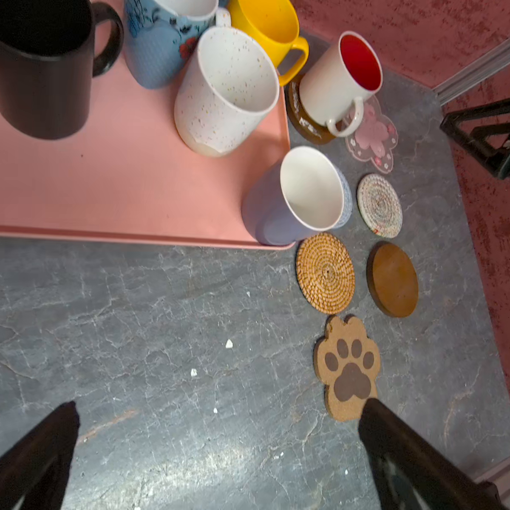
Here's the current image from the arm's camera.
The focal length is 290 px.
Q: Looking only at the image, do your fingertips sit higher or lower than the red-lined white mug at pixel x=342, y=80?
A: lower
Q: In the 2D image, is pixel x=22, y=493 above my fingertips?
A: no
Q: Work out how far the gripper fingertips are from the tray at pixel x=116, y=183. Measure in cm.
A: 25.8
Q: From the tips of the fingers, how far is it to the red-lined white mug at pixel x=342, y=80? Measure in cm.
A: 41.4
